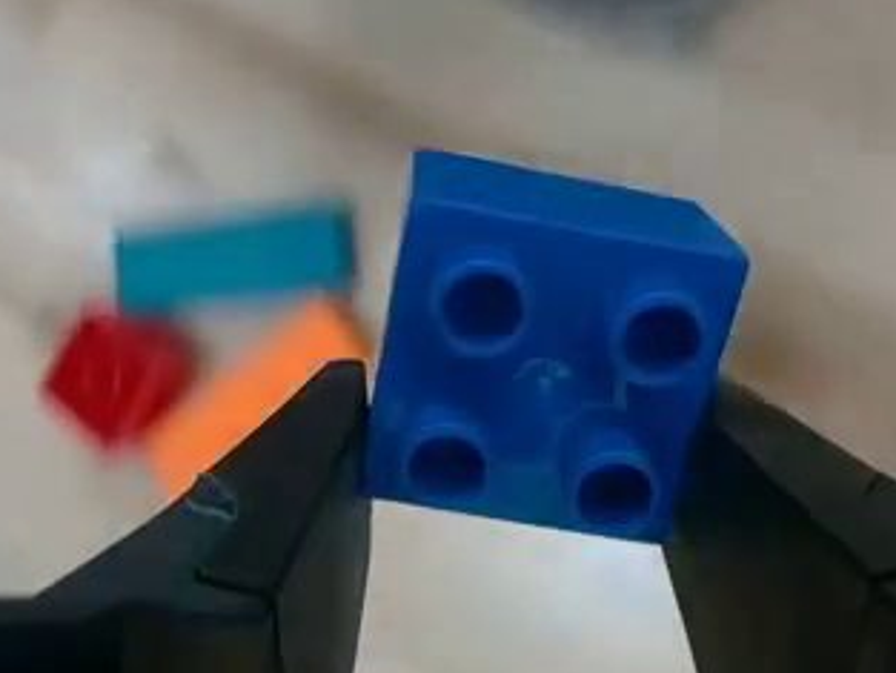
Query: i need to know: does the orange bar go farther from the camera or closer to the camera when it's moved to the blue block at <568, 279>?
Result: closer
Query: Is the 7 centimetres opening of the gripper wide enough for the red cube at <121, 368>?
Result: yes
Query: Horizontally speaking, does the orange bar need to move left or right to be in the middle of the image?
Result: right
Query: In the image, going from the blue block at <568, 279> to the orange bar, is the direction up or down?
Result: down
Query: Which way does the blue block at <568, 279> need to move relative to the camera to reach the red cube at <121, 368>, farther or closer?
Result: farther
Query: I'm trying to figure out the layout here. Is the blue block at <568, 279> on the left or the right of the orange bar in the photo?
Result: right
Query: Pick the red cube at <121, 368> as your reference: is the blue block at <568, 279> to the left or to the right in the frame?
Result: right
